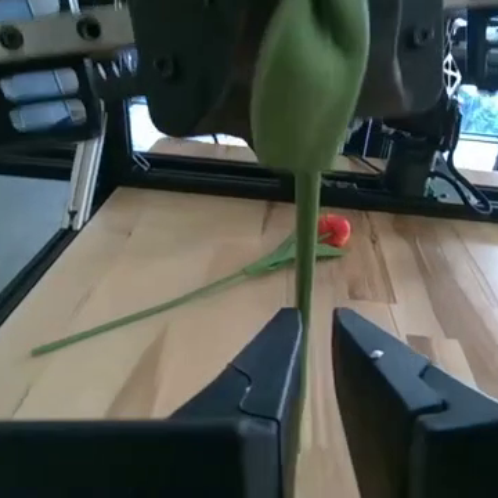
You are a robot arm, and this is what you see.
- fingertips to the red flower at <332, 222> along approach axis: 35 cm.
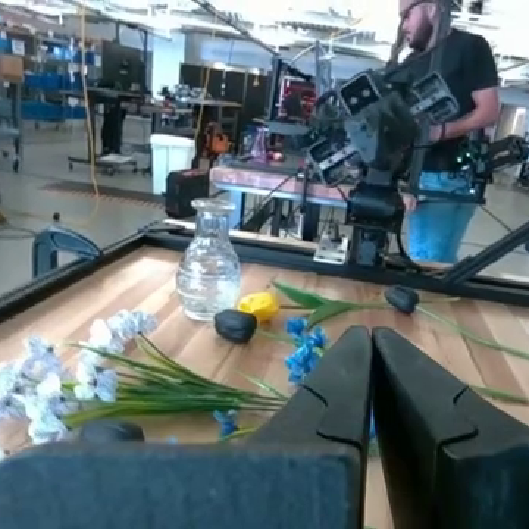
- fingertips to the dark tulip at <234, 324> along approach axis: 36 cm.
